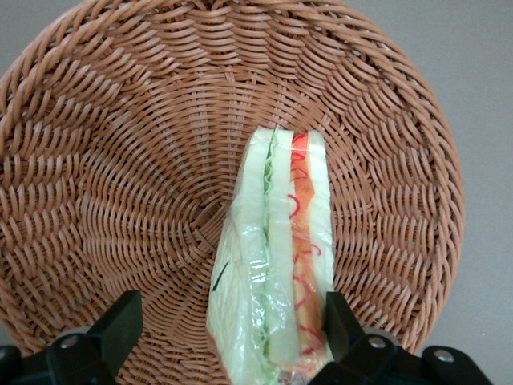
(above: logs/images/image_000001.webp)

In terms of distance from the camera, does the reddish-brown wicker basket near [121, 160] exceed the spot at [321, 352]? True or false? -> true
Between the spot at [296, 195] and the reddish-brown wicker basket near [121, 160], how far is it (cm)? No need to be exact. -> 13
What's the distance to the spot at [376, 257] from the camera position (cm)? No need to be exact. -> 22
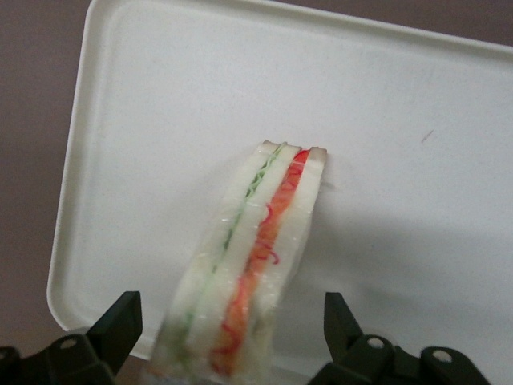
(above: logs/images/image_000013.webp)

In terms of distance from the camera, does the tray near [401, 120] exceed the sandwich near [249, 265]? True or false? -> true
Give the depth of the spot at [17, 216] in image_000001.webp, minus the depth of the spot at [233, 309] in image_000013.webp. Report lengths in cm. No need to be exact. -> 7
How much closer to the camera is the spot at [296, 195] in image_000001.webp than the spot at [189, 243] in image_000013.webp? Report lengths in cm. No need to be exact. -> 7
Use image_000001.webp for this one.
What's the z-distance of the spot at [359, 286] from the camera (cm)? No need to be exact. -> 23
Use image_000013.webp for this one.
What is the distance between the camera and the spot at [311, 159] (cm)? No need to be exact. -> 19
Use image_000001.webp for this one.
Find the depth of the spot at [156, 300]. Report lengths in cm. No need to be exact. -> 24
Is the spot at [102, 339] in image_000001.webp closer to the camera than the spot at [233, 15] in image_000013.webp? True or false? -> true
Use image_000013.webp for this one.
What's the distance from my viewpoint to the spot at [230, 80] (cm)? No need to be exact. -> 22
